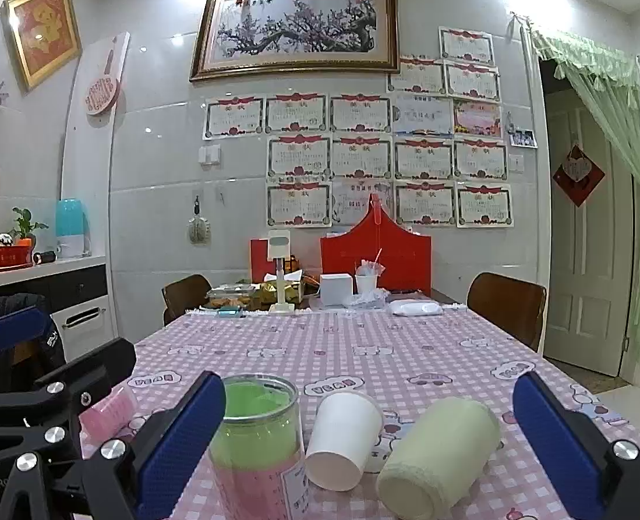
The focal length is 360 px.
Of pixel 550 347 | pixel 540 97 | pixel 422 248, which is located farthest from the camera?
pixel 550 347

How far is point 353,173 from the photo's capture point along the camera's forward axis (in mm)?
1473

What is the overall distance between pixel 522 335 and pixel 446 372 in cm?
42.5

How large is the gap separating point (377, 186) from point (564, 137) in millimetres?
1570

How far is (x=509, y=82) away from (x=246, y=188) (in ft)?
4.321

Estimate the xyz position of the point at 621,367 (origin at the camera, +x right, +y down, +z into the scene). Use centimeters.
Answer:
(187.0, 67.6, 159.8)

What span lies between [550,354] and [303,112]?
229.7 cm

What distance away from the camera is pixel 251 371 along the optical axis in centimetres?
58.3

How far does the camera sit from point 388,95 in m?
1.435

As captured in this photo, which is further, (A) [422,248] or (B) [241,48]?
(B) [241,48]

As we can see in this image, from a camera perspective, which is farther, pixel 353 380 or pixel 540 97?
pixel 540 97

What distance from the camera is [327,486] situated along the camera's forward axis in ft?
0.914

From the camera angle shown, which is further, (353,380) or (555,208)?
(555,208)

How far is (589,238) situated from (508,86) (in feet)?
3.891

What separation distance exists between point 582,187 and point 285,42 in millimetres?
1981

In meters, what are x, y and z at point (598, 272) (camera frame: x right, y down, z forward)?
(1.758, 0.068, 1.792)

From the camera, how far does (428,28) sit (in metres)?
1.391

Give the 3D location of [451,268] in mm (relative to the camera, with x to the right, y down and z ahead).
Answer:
(567, 36, 1486)

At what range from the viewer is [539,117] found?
1.398 metres

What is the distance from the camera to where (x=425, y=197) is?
146.7 cm

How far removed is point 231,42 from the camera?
1428 millimetres

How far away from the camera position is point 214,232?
1.519 meters

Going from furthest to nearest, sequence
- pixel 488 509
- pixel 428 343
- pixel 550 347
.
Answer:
1. pixel 550 347
2. pixel 428 343
3. pixel 488 509
